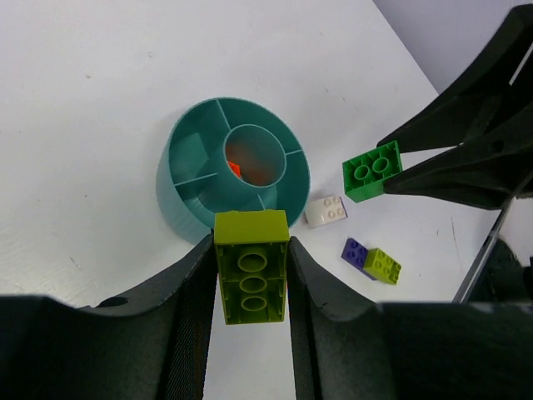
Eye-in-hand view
(1) To grab the lime-green brick at (x=380, y=266) from the side while staying clear of the lime-green lego at (x=251, y=237), approach from its right or left side, camera's view?
(A) left
(B) right
Solution: (B)
(2) Of the two ends of the x-interval covering the lime-green brick at (x=380, y=266) and the lime-green lego at (x=251, y=237), which, right or left, is set by the lime-green lego at (x=251, y=237)?
(A) left
(B) right
Solution: (A)
